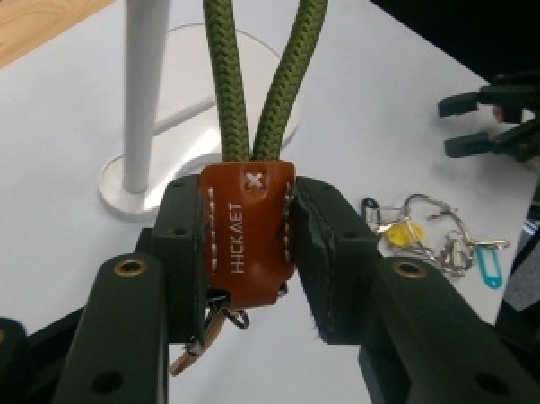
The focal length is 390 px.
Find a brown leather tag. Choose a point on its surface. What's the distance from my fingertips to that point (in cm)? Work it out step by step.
Where the fingertips would meet: at (241, 198), depth ≈ 10.8 cm
Brown leather tag: at (246, 187), depth ≈ 10.3 cm
Ahead = object depth - fingertip depth = 10.3 - 10.8 = -0.5 cm
Right of the fingertips ≈ 0.1 cm
Down from the fingertips ≈ -0.3 cm
Total distance = √(ahead² + right² + down²) = √((-0.5)² + 0.1² + (-0.3)²) = 0.6 cm
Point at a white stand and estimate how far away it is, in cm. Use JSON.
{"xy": [183, 148], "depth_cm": 34.7}
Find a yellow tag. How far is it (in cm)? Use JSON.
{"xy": [399, 237], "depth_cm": 37.1}
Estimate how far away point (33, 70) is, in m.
0.357
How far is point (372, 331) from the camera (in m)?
0.077
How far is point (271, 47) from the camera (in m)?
0.448
